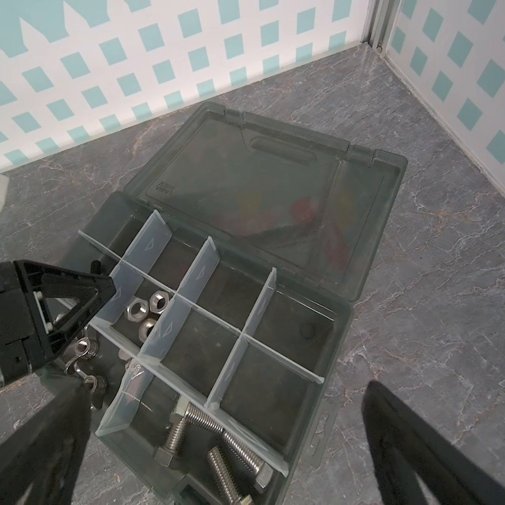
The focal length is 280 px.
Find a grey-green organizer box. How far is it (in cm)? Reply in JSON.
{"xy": [245, 223], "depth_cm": 35.4}
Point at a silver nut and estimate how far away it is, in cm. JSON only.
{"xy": [139, 306], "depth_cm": 32.7}
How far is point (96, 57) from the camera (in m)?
0.421
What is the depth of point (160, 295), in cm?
32.2
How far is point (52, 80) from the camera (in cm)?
42.9
